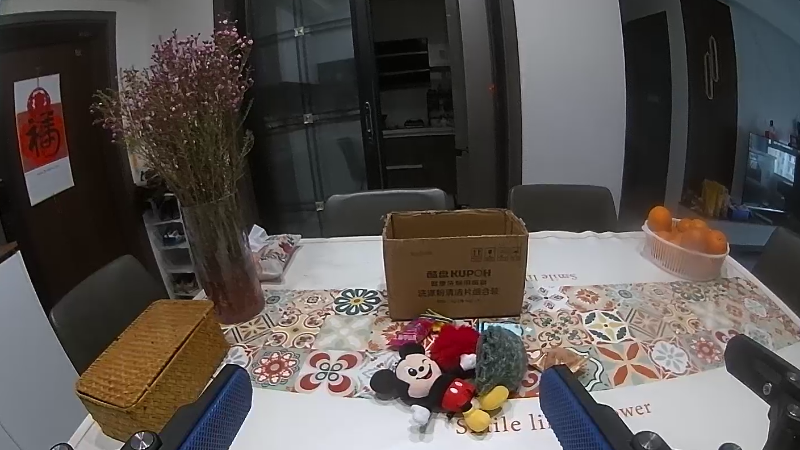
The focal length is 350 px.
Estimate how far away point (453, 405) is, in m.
0.391
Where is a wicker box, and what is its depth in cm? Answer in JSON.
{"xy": [164, 359], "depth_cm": 39.0}
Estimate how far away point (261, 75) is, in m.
1.621
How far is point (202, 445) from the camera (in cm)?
7.4
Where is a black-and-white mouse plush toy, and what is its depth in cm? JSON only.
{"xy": [419, 383], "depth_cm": 41.2}
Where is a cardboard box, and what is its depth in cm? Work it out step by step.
Location: (451, 262)
Endpoints: (384, 266), (526, 262)
Apparent span = √((526 - 384)² + (266 - 262)²) = 142 px
Real span ≈ 22.7 cm
Distance from the camera = focal length · real span / apparent span = 350 · 22.7 / 142 = 56.0 cm
